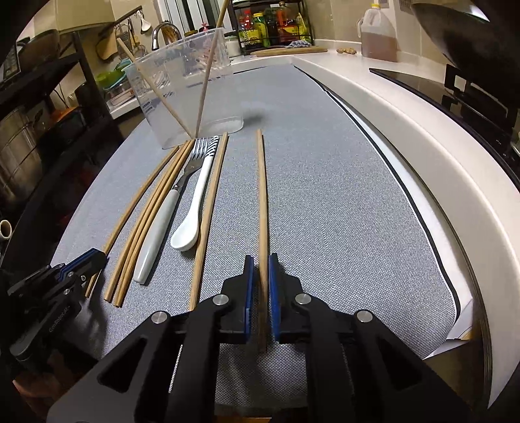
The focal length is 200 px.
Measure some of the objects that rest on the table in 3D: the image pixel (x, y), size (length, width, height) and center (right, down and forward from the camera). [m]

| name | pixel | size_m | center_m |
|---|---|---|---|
| fork with white handle | [185, 237] | [0.095, 0.021, 0.015] | [-0.048, -0.005, 0.168] |

